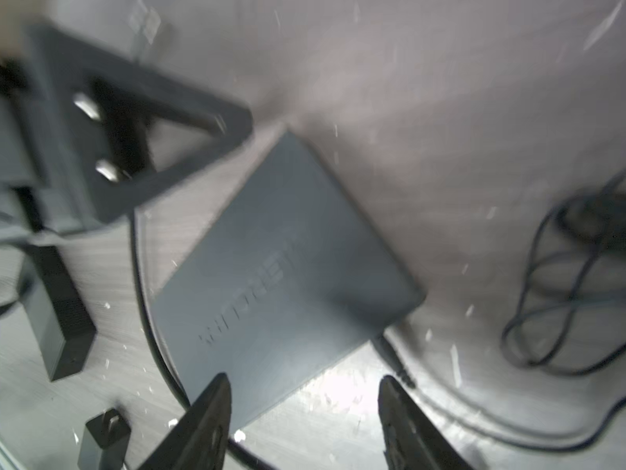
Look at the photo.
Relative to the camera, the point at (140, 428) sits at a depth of 244 mm.
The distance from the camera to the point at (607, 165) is 100 mm.
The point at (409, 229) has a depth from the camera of 132 mm.
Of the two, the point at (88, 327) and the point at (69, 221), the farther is the point at (88, 327).
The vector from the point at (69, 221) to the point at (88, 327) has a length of 250 mm.
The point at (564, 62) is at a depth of 106 mm.
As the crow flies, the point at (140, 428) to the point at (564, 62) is 378 mm.
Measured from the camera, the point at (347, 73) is 146 mm away.
